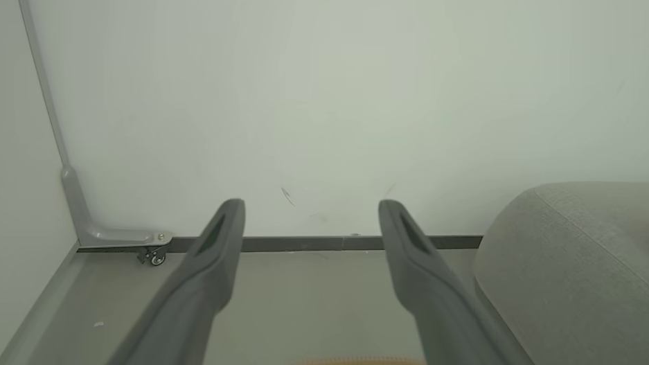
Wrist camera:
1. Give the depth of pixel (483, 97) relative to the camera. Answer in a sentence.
It's about 0.801 m away.
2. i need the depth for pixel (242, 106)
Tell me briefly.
0.753 m from the camera.
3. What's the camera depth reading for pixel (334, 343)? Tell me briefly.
Roughly 0.702 m.
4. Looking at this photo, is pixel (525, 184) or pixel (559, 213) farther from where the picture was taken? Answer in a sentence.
The more distant is pixel (525, 184).
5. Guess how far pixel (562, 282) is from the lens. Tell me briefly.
0.522 m from the camera.
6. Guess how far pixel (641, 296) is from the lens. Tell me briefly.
About 0.424 m.
